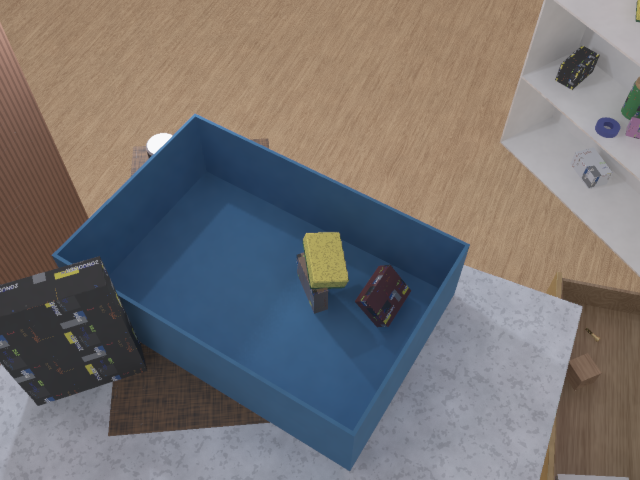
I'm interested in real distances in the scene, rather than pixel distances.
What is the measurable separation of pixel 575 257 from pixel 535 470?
1.261 metres

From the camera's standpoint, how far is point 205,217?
1448 millimetres

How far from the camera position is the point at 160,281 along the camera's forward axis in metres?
1.359

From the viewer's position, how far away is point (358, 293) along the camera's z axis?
4.411 ft

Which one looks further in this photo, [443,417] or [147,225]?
[147,225]

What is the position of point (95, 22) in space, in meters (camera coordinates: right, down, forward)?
(-0.953, -0.924, 2.956)

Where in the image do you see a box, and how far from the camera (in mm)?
(383, 296), 1278 mm

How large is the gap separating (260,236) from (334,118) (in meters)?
1.309

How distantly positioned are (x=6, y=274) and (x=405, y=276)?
0.997m

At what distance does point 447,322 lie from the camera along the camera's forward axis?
1316 millimetres

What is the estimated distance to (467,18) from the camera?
2.977 m

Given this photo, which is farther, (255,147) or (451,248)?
(255,147)

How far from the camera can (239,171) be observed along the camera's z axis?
144.4 cm

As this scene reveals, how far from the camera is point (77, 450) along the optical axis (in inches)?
46.25

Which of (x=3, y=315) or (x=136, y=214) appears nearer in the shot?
(x=3, y=315)

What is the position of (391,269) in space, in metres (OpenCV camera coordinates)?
(0.133, 0.055, 1.297)

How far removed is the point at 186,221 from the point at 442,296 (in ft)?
1.847

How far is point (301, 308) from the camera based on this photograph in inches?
52.18
